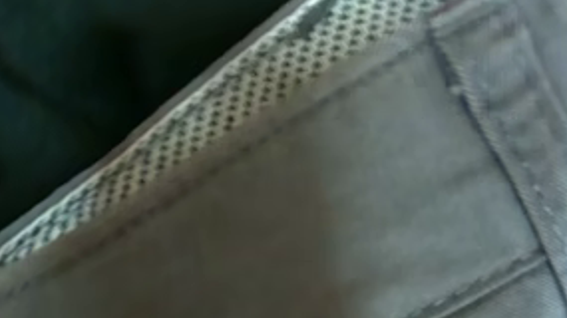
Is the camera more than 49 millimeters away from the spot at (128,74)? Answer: yes
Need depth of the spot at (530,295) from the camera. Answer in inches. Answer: Approximately 3.3 inches.
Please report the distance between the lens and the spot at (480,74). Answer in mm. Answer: Roughly 81 millimeters.
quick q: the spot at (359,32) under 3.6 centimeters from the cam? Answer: no
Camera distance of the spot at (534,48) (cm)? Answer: Maybe 8.0 centimeters.
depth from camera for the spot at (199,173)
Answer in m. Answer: Its depth is about 0.083 meters.
